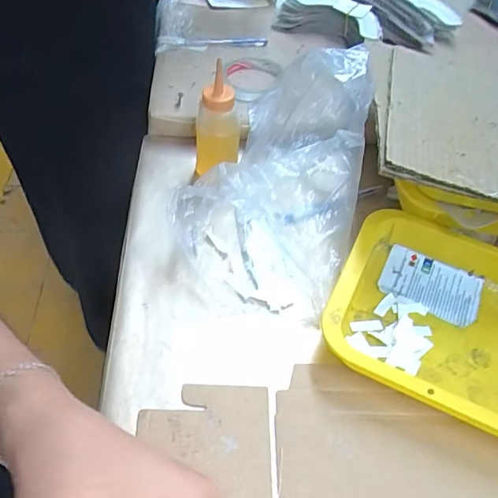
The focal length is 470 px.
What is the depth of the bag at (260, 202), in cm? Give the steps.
Edge pixels: (313, 50), (272, 315)
Real span ≈ 28.3 cm
Span in the image = √((313 − 272)² + (315 − 50)²) = 268 px
Depth = focal length × real span ÷ span in the image = 470 × 28.3 ÷ 268 = 49.6 cm
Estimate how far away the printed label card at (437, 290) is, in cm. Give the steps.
Edge pixels: (383, 267), (479, 305)
Real span ≈ 10.9 cm
Span in the image = √((479 − 383)² + (305 − 267)²) = 103 px
Depth = focal length × real span ÷ span in the image = 470 × 10.9 ÷ 103 = 49.7 cm
